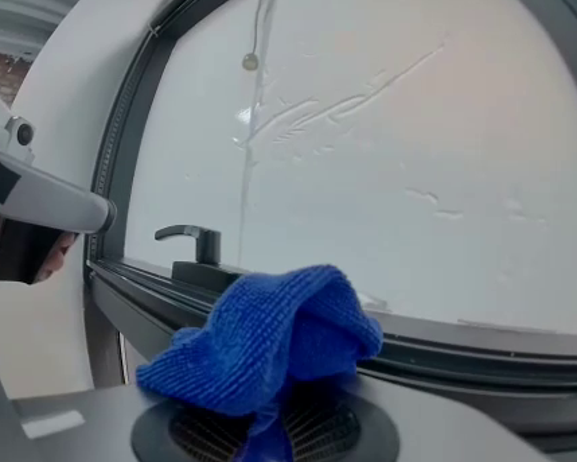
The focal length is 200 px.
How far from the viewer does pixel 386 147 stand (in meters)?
0.176

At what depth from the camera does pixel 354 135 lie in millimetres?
192

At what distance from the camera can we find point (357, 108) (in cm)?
19.4

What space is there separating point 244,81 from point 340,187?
244 millimetres

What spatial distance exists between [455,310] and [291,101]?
273 millimetres

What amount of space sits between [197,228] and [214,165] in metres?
0.122

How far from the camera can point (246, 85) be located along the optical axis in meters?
0.279

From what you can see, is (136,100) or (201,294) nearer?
(201,294)

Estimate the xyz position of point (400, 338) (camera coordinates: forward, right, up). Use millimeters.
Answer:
(111, 74, -67)

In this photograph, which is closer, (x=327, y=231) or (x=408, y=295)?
(x=408, y=295)

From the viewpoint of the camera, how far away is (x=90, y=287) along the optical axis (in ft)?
1.146

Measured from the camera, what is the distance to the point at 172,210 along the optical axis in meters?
0.321

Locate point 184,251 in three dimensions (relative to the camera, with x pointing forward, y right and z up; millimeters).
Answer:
(289, -160, -28)

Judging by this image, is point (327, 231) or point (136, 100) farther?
point (136, 100)

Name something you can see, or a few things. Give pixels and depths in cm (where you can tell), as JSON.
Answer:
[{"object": "blue cloth", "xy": [262, 336], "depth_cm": 6.0}, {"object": "frame rail", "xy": [487, 356]}]

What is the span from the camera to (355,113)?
7.64 inches

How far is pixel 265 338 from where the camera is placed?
60 millimetres

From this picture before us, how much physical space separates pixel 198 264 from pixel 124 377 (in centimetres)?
58.2
